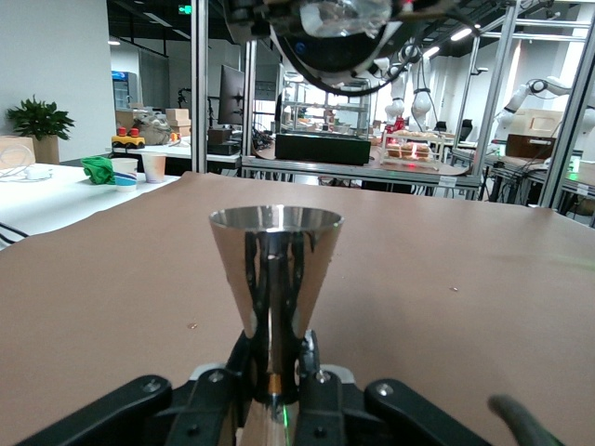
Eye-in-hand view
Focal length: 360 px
Question: Which of the point at <389, 389> and the point at <20, 314> is at the greater distance from the camera?
Answer: the point at <20, 314>

Question: Which of the point at <469, 183> and the point at <391, 146> is at the greater distance from the camera?
Answer: the point at <391, 146>

Question: I'd like to know the distance between the point at <469, 183> and the point at <391, 146>.
Answer: 47.6 centimeters

